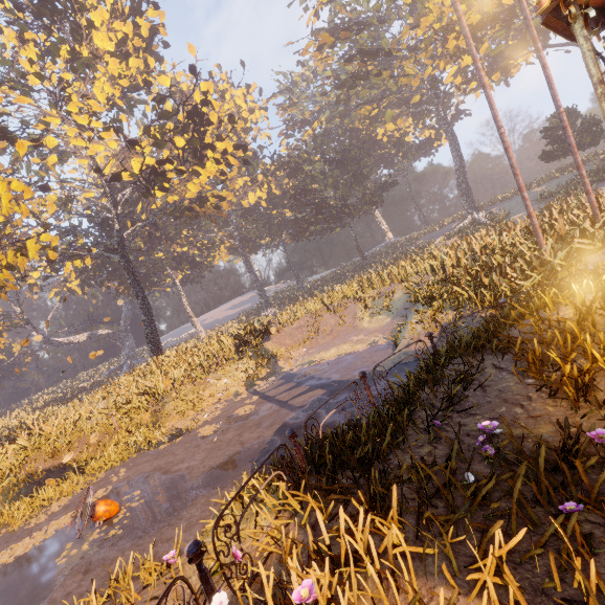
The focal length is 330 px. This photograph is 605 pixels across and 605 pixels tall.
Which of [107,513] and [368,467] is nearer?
[368,467]

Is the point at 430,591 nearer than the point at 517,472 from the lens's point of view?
Yes

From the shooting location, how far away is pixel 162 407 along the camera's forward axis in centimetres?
1485

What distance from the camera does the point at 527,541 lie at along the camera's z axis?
247cm

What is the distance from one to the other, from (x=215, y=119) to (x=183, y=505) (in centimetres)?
2385

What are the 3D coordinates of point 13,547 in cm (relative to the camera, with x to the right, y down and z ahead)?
(-687, 582, 752)

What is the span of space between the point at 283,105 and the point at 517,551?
7349 cm

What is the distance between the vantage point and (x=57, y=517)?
8.40 meters

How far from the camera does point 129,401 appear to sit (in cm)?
1588

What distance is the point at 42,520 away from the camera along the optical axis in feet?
27.9

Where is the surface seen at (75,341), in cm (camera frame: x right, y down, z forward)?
(-3649, 635, 5222)

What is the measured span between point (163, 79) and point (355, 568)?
92.9 feet

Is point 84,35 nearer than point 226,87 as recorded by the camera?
Yes

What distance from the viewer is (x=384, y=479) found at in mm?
3741

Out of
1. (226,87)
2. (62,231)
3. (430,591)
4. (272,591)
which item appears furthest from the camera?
(226,87)

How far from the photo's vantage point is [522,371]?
5070mm

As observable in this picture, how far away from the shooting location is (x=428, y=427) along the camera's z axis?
176 inches

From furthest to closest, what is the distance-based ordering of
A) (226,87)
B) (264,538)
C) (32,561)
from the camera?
(226,87) → (32,561) → (264,538)

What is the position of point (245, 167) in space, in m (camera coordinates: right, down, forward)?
(-7.84, -18.15, 45.56)

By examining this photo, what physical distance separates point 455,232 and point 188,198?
1124 inches

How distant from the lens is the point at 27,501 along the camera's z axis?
978 centimetres

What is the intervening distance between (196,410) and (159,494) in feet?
23.0

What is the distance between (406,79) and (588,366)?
3941cm
